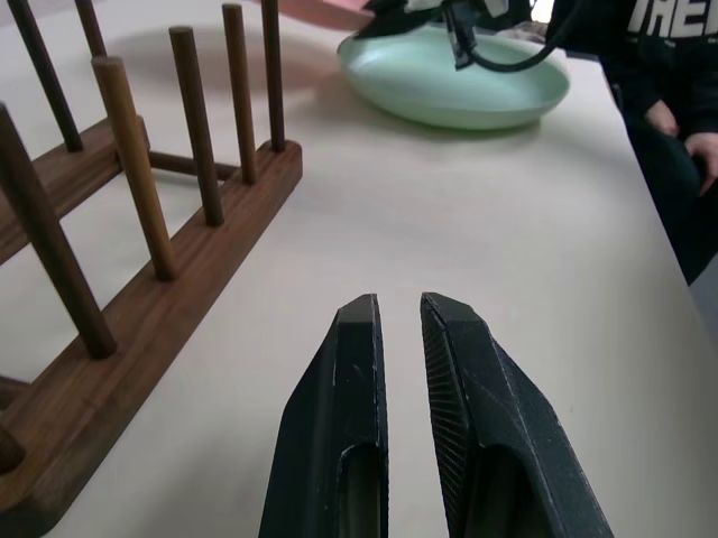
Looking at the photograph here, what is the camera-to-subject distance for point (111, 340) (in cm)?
13.8

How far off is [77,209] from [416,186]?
0.613 feet

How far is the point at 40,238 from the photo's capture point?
0.354ft

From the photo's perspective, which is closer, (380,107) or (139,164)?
(139,164)

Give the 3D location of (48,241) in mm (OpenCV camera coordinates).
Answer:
(-78, -7, 109)

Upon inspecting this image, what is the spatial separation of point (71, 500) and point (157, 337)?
5.1cm

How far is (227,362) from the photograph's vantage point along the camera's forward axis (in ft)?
0.54

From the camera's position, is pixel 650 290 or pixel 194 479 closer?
pixel 194 479

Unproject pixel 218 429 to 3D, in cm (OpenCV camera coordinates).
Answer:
(-4.6, 5.3, 14.5)

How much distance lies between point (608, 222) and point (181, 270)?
0.778 ft

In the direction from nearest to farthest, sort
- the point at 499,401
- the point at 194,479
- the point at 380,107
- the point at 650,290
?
the point at 499,401 → the point at 194,479 → the point at 650,290 → the point at 380,107

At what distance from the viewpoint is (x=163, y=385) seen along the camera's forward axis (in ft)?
0.51

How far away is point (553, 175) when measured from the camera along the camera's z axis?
0.971 ft

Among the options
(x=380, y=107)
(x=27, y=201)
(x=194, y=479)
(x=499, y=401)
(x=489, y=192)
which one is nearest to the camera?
(x=499, y=401)

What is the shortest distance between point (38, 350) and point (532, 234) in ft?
0.77

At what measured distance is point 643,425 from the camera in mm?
160

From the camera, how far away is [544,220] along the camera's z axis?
0.26 m

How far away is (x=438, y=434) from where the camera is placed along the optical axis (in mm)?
80

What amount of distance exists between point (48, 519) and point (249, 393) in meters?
0.06

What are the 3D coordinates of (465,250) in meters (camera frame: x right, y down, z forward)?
(0.054, -0.010, 0.227)

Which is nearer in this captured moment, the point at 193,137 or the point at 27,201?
the point at 27,201

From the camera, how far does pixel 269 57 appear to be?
22.0 centimetres

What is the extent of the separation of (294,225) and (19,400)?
0.14m
